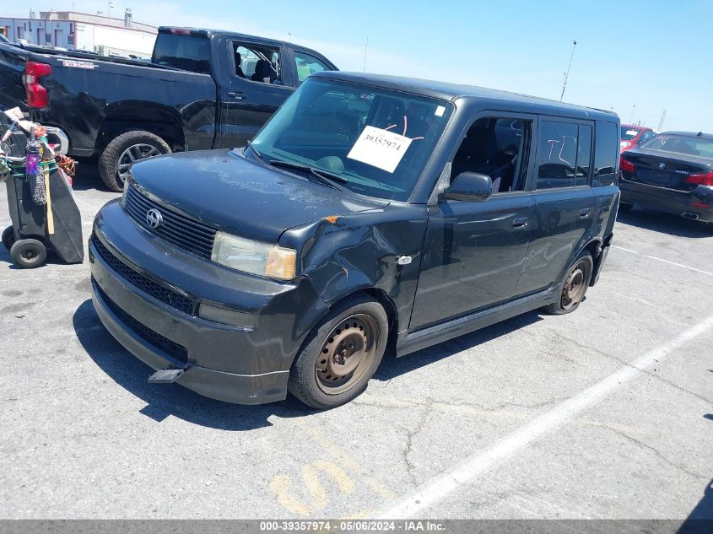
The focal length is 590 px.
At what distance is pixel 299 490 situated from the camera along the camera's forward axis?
2865 mm

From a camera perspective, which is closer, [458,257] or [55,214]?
[458,257]

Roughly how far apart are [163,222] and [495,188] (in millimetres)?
2446

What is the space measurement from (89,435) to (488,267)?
2771 mm

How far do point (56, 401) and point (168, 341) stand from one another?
72cm

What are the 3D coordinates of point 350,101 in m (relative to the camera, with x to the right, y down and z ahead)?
(-0.04, -1.18, 4.22)

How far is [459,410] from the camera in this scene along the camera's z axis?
3.86m

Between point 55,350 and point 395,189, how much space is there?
2376mm

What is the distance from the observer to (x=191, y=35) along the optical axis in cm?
819

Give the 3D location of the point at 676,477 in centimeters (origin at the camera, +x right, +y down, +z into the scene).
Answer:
(191, 126, 353)

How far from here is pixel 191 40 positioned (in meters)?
8.22

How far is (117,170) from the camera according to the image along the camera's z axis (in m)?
7.38

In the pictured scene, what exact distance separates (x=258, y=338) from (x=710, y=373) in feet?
13.7

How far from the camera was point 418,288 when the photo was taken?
372 centimetres

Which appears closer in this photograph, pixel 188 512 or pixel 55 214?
pixel 188 512

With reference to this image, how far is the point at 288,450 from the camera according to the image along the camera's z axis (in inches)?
124

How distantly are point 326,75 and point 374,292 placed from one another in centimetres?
196

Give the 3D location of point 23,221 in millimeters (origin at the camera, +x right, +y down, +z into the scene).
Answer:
(-2704, -370, 4785)

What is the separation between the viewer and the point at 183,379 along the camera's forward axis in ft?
10.0

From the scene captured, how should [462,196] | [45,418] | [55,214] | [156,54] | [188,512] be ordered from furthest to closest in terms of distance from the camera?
[156,54] > [55,214] > [462,196] > [45,418] > [188,512]

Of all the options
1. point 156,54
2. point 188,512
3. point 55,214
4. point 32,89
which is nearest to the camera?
point 188,512

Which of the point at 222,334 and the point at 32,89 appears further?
the point at 32,89

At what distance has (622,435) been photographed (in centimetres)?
388
